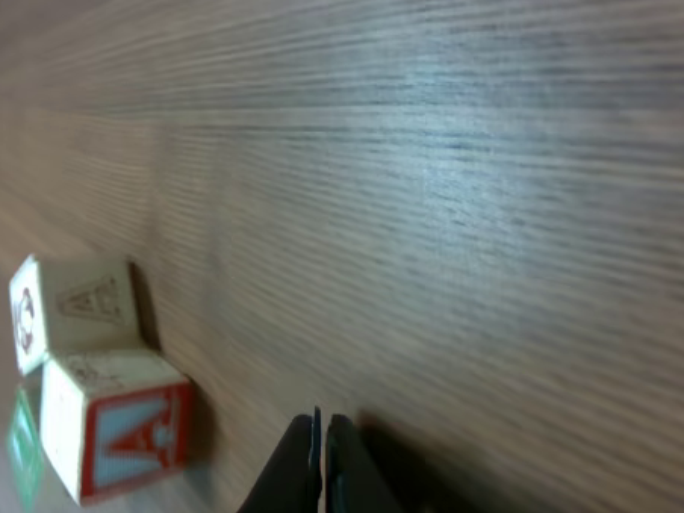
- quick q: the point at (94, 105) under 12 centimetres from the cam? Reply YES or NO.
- NO
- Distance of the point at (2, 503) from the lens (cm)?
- 28.6 centimetres
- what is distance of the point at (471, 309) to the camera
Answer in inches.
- 3.1 inches
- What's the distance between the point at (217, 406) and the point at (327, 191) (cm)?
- 6.6 centimetres
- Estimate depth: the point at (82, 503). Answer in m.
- 0.117 metres
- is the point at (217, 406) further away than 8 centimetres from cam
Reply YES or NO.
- YES
